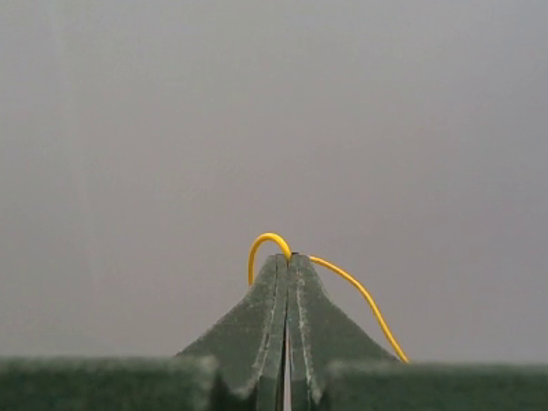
<question>camera to the spot at pixel (188, 112) distance pls</question>
<answer>Its depth is about 0.664 meters.</answer>
<question>Estimate how far from the lens the spot at pixel (320, 242) is.</question>
<answer>Its depth is about 0.683 meters.</answer>
<question>Looking at this photo, what's the depth of the spot at pixel (264, 319)?</question>
<answer>That's 0.096 meters.</answer>
